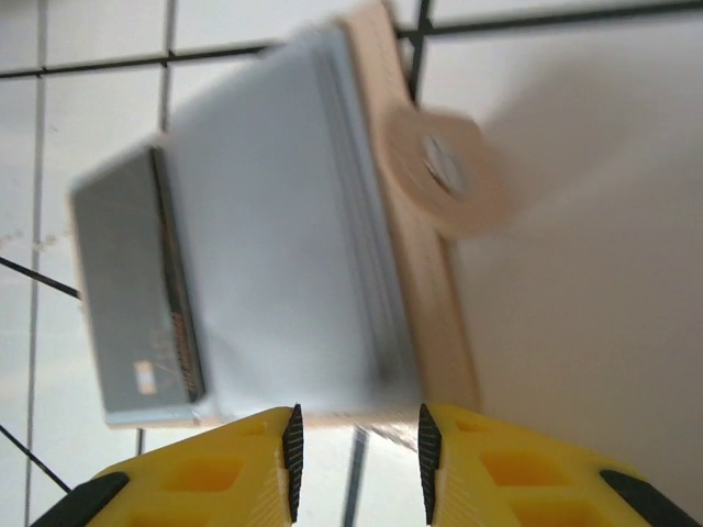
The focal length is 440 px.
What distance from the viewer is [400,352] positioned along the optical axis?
0.340 feet

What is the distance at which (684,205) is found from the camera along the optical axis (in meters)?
0.078

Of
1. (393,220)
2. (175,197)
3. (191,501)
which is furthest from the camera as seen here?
(175,197)

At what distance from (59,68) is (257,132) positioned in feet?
0.439

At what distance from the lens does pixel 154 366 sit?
0.150m

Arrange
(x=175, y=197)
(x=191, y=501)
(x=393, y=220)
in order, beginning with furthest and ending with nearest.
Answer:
1. (x=175, y=197)
2. (x=393, y=220)
3. (x=191, y=501)

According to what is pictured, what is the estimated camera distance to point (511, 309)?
95 mm

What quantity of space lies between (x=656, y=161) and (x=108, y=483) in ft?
0.350

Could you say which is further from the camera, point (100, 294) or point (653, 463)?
point (100, 294)

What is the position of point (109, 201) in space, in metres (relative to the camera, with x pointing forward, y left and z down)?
(0.161, 0.091, -0.025)

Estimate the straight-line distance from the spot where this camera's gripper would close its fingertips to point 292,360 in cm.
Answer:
3.6

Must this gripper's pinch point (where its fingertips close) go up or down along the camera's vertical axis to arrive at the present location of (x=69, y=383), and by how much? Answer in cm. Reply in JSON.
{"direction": "down", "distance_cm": 2.1}

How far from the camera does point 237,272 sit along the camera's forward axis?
13.1 cm

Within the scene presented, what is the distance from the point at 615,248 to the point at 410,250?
0.143ft

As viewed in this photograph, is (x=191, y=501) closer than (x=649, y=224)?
Yes

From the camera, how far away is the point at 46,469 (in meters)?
0.225

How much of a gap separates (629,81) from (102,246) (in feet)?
0.561

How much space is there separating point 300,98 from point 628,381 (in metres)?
0.106

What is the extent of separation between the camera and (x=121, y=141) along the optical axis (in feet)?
0.570

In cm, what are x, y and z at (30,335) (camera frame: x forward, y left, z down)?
(22.7, 16.9, 3.6)

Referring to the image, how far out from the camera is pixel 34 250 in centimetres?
22.1

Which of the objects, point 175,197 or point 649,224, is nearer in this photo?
point 649,224

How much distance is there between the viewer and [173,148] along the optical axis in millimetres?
154

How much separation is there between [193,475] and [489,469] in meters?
0.049

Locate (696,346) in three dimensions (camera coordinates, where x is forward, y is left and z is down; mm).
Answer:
(78, -63, 14)

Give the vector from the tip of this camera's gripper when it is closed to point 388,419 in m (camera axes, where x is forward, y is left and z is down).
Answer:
(0.017, -0.007, 0.004)

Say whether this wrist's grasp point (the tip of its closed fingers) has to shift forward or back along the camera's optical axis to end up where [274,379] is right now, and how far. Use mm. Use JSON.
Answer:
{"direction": "forward", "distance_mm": 33}
